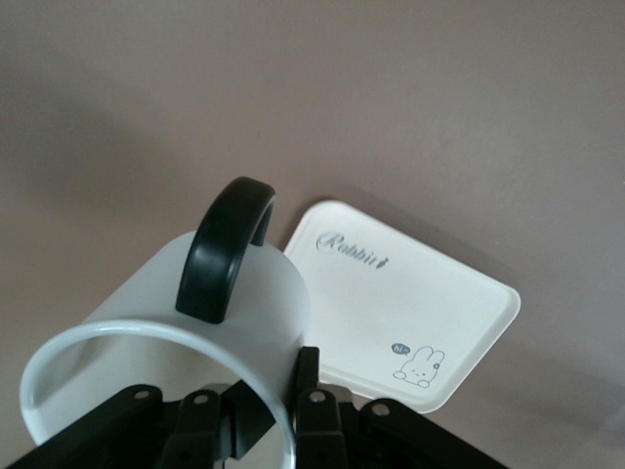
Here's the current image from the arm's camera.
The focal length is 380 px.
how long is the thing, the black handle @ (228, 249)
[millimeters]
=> Roughly 48 millimeters.
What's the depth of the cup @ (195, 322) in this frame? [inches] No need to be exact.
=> It's about 4 inches away.
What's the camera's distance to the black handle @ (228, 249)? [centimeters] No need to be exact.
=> It's about 11 centimeters away.
